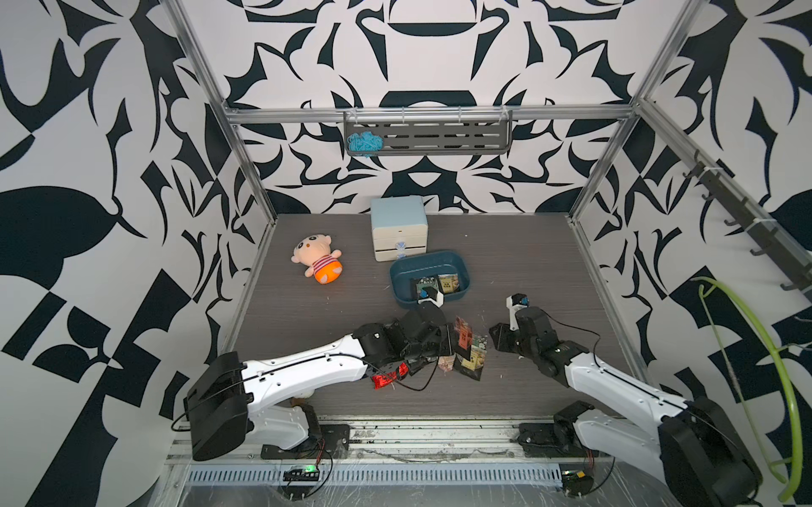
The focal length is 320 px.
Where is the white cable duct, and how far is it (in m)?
(209, 476), 0.714 m
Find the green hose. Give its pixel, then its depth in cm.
(699, 281), 73.5 cm
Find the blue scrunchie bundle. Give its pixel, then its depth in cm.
(367, 140), 92.5 cm
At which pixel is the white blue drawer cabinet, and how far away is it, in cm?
(400, 224), 98.6 cm
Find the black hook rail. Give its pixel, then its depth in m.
(723, 189), 0.652 m
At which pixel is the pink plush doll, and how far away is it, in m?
(315, 252), 1.020 m
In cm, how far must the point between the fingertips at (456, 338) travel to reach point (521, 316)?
15.6
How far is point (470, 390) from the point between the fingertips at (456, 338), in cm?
18.7
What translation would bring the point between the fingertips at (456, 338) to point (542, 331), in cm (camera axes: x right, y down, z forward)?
16.8, -3.5, -7.7
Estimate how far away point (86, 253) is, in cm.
55.0
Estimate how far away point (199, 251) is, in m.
0.872
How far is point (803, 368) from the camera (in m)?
0.551
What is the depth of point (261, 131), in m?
0.994
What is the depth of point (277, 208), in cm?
123.8
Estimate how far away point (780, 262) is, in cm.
56.2
